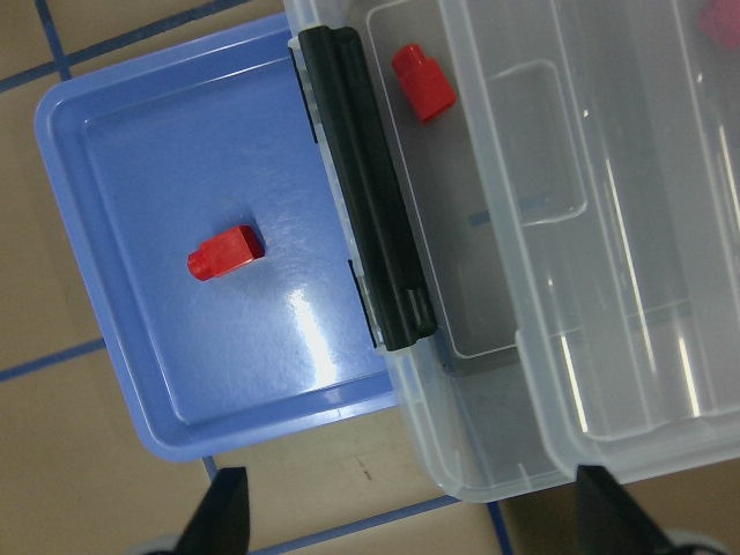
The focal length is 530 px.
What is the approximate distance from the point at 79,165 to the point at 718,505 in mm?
649

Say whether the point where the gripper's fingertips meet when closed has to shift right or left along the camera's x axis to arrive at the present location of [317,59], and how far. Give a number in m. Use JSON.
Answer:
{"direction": "left", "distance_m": 0.042}

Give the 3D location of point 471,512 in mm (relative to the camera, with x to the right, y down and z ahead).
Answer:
(89, 220, 497)

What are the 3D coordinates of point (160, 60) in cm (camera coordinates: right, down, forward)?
(-17.3, -17.4, 43.0)

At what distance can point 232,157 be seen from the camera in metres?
0.464

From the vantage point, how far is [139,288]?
1.581ft

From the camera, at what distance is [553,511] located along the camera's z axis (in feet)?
1.624

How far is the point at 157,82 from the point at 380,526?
44.2 cm

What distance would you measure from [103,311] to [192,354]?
83 millimetres

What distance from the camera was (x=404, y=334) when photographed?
0.297 metres

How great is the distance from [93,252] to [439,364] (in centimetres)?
31.6

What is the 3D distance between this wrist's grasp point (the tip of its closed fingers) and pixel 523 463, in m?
0.196

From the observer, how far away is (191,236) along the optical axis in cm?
47.4

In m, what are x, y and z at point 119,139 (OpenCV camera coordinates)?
(-0.222, -0.120, 0.466)

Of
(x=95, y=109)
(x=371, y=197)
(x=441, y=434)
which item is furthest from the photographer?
(x=95, y=109)

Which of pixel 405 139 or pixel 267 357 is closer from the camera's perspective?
pixel 405 139

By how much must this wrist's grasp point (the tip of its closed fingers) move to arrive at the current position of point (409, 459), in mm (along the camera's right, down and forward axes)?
(20, 110, 332)

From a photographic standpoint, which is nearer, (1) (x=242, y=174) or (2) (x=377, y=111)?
(2) (x=377, y=111)

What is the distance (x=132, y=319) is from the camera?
47.7 centimetres

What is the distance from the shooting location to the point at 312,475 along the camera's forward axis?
49.9 centimetres

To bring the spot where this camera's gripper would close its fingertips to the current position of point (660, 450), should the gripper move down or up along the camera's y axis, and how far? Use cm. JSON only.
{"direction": "down", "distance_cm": 4.2}

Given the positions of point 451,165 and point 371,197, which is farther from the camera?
point 451,165

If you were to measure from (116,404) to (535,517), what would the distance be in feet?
1.325

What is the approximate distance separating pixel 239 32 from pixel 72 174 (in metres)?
0.188

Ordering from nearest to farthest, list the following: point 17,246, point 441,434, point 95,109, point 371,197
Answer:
point 371,197
point 441,434
point 95,109
point 17,246

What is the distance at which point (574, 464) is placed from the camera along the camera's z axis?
31.1cm

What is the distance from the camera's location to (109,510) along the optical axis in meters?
0.510
